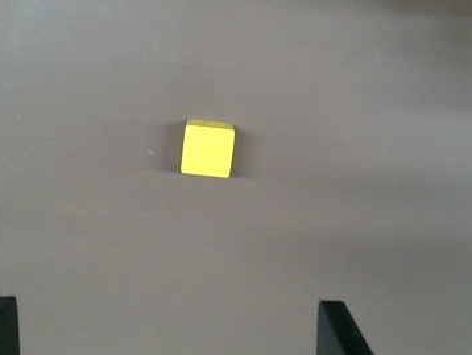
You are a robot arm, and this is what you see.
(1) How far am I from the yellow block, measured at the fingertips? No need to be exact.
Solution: about 14 inches
